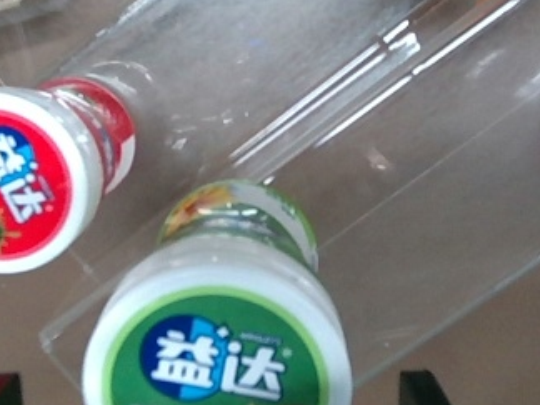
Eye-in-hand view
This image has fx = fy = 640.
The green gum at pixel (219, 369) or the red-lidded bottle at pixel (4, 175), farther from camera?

The red-lidded bottle.

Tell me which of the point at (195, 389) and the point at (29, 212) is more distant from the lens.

The point at (29, 212).

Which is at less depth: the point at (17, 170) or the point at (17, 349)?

The point at (17, 170).

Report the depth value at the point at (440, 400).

5 inches.

